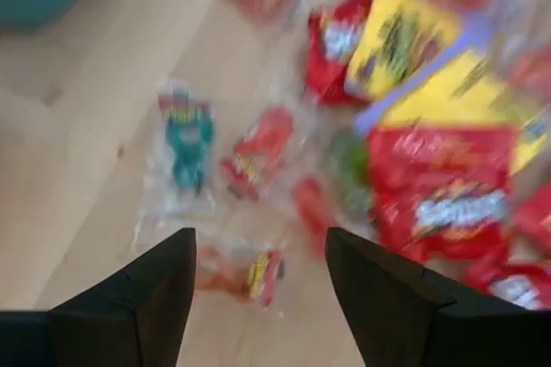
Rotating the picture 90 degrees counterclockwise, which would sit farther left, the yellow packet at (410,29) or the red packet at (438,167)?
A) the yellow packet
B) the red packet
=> A
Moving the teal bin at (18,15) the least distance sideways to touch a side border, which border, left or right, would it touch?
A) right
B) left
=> B
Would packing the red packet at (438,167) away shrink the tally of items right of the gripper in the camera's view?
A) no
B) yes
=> B
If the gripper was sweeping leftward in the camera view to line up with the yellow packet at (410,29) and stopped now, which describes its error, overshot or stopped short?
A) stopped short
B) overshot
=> B
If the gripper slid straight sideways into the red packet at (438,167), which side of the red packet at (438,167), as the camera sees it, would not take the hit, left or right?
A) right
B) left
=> A
